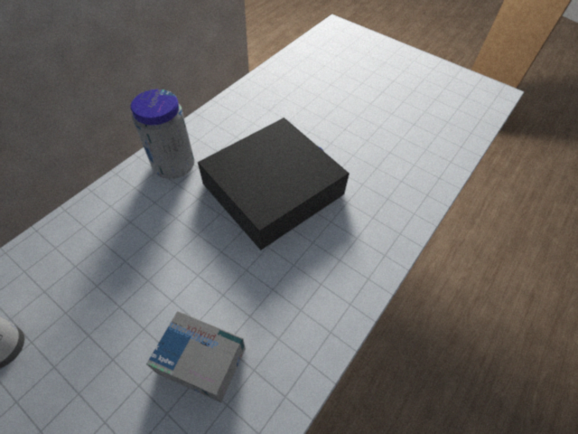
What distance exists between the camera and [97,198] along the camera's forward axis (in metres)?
0.641

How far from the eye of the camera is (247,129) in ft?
2.459

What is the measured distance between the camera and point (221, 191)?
593 mm

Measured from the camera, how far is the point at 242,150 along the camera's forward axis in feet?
2.088

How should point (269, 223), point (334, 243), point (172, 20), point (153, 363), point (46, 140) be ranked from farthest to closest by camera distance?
point (172, 20) → point (46, 140) → point (334, 243) → point (269, 223) → point (153, 363)

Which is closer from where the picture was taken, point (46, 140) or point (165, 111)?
point (165, 111)

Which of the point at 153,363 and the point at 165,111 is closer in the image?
the point at 153,363

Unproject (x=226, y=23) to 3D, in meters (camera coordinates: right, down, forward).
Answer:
(-0.197, -0.607, 1.179)

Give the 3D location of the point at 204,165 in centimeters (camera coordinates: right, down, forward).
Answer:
(-13.9, -8.5, 61.5)

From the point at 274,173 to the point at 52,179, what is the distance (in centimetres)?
69.0

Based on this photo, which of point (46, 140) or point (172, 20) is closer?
point (46, 140)

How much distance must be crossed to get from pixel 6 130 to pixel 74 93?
0.552 ft

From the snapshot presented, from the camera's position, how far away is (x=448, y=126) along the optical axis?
773mm

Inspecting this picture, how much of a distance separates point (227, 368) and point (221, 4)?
42.06 inches

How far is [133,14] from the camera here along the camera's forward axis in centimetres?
91.3

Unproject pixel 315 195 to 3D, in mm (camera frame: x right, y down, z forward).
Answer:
(42, -33, 588)

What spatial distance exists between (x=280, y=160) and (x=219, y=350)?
1.034 ft

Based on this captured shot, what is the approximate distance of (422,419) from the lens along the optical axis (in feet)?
3.394

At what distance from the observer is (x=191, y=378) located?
0.437 meters

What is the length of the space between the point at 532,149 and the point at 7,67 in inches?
73.77

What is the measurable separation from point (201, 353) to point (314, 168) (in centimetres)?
32.9

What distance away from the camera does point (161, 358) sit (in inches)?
17.68

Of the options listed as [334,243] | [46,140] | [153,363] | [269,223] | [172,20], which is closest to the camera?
[153,363]
